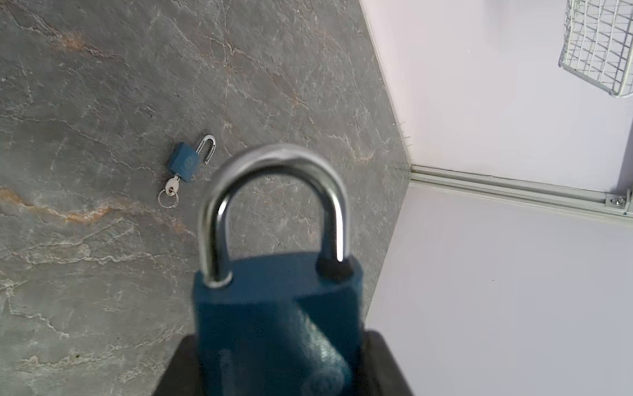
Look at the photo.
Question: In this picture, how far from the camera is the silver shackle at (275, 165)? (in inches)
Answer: About 3 inches from the camera.

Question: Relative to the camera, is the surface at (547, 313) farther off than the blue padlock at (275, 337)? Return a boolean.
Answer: true

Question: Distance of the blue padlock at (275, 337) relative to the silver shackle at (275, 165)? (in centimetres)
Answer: Looks like 3 centimetres.

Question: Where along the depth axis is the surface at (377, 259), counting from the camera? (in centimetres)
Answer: Approximately 79 centimetres.

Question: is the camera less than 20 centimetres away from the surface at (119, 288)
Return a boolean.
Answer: false

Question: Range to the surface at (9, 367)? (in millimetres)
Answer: 236 millimetres from the camera.

